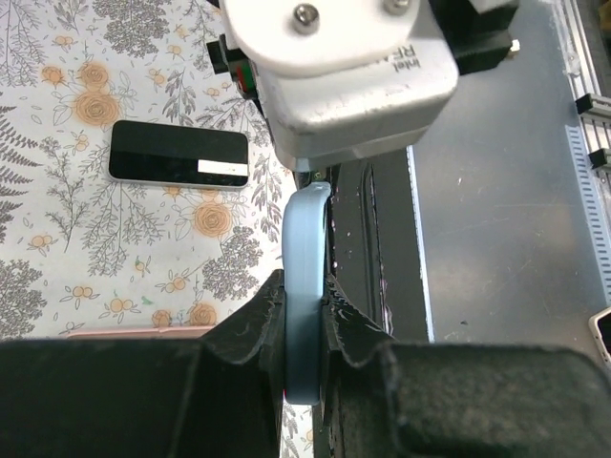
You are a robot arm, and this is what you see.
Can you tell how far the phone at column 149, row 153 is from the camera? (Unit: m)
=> 0.398 metres
